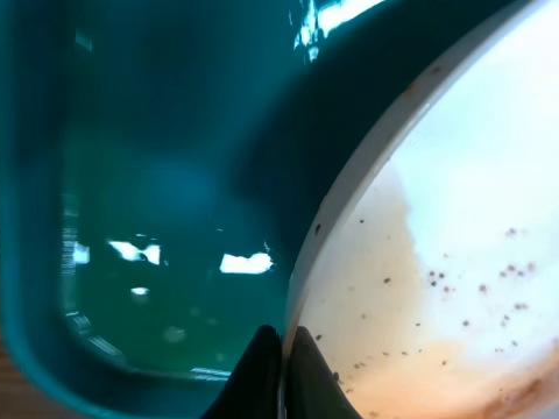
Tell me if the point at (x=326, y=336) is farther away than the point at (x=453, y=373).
No.
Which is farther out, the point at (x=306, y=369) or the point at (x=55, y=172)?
The point at (x=55, y=172).
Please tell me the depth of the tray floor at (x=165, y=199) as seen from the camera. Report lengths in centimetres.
Around 12.0 cm.
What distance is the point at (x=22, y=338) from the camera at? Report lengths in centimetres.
Around 11.9 cm.
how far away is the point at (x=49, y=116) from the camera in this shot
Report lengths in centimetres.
Around 10.1 cm.
